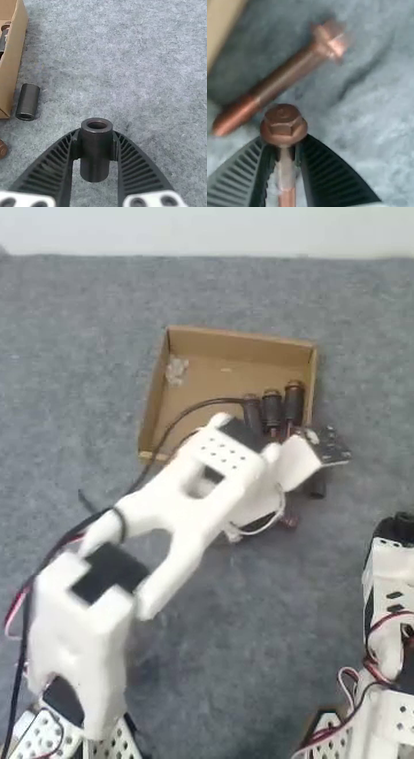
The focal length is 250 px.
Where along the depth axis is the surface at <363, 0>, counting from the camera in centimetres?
Around 11.8 centimeters.
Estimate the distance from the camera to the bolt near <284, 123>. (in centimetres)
That's 10.6 centimeters.
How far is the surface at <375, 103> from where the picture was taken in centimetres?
It's roughly 14.0 centimeters from the lens.
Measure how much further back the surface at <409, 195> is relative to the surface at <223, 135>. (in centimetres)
The gap is 3.8 centimeters.
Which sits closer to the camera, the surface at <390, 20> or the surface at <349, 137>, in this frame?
Closer: the surface at <390, 20>
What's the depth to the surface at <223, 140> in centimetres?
That's 14.0 centimeters.
